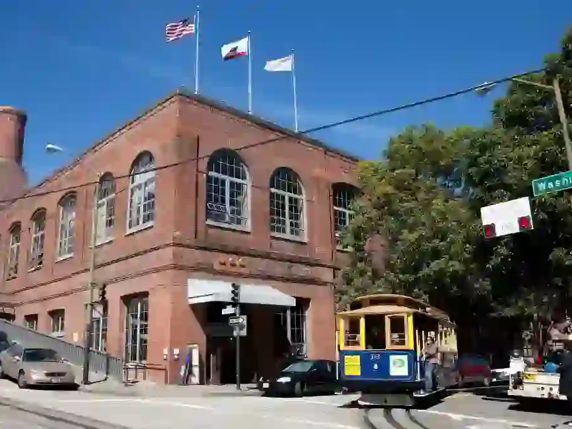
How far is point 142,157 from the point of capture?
1189 inches

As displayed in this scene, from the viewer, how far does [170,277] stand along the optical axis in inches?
1029

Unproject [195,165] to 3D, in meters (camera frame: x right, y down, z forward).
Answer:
(-3.94, -2.14, 27.90)

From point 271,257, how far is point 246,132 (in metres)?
6.12

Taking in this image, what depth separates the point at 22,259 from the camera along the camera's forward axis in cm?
4116

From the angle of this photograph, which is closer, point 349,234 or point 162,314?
point 162,314

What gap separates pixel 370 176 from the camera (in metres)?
31.2

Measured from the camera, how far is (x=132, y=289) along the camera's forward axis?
2838 centimetres

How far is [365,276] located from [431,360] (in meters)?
12.8

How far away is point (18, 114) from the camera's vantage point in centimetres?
6558

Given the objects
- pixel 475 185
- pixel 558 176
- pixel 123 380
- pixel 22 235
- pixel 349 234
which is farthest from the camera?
pixel 22 235

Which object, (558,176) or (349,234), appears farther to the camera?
(349,234)

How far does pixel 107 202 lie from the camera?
107ft

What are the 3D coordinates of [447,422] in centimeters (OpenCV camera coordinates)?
(340, 439, 1353)

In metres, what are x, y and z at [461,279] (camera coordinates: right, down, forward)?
(6.81, 2.50, 24.90)

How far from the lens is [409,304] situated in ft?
55.8

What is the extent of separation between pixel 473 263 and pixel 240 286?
11.2 m

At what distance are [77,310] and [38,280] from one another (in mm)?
6567

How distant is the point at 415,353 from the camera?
15622mm

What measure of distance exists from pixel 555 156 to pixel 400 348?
6.12 metres

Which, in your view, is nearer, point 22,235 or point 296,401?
point 296,401

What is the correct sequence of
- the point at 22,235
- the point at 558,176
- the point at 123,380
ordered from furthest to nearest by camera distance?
the point at 22,235 > the point at 123,380 > the point at 558,176

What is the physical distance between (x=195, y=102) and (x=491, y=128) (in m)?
13.9
